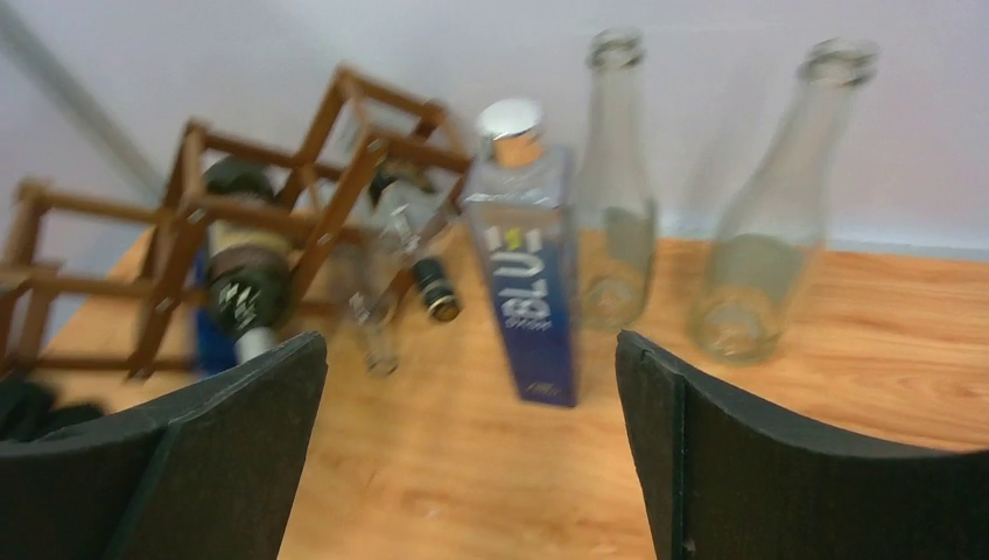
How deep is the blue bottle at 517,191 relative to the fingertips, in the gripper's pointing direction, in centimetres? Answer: approx. 14 cm
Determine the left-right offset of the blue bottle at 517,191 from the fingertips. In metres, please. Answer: right 0.02 m
